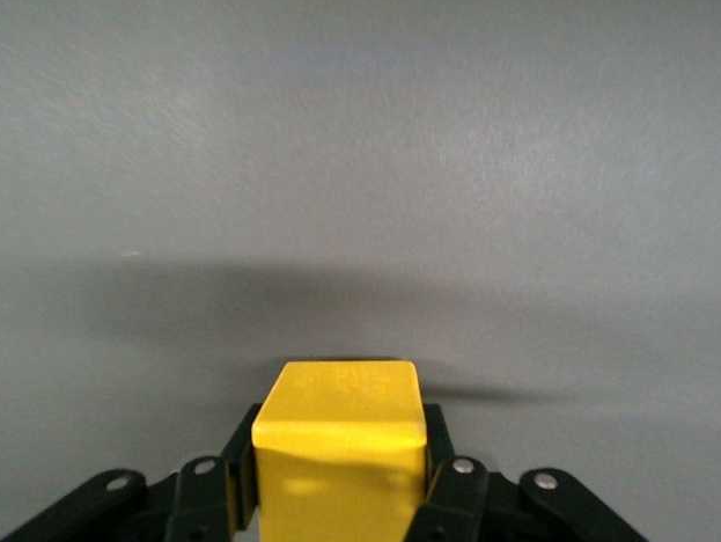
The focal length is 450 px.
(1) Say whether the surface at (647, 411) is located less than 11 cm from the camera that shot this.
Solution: nope
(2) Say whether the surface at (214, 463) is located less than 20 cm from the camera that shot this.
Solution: yep
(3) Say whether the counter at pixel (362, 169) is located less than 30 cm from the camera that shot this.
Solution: yep
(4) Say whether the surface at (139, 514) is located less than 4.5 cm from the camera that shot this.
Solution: nope
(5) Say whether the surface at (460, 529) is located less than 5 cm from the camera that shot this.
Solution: nope
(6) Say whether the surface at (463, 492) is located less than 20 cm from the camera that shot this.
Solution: yep
